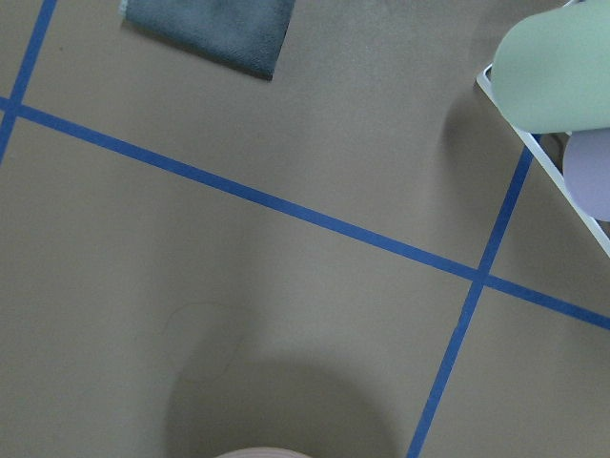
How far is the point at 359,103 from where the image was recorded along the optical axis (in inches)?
13.75

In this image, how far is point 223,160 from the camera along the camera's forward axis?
350 mm

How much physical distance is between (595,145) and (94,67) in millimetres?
360

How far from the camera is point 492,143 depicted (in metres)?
0.352

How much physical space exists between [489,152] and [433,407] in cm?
21.2

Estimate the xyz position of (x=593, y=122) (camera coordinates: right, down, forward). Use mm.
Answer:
(160, -58, 244)

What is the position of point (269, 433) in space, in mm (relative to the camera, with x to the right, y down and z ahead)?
(-30, 168, 360)

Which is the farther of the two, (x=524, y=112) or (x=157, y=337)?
(x=157, y=337)

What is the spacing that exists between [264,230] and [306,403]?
145 millimetres

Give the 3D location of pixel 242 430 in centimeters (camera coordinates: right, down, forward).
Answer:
(-5.2, 16.6, 36.0)

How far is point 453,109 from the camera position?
351 mm

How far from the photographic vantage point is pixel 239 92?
0.348 m

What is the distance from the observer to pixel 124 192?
1.147 ft

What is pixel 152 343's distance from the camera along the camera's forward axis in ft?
1.166

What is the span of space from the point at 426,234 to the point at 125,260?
242 millimetres

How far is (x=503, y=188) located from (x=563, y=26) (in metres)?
0.140

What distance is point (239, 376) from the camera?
35.8cm

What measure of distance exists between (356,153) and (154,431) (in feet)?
0.915

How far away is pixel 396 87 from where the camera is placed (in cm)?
34.9

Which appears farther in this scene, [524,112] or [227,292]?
[227,292]
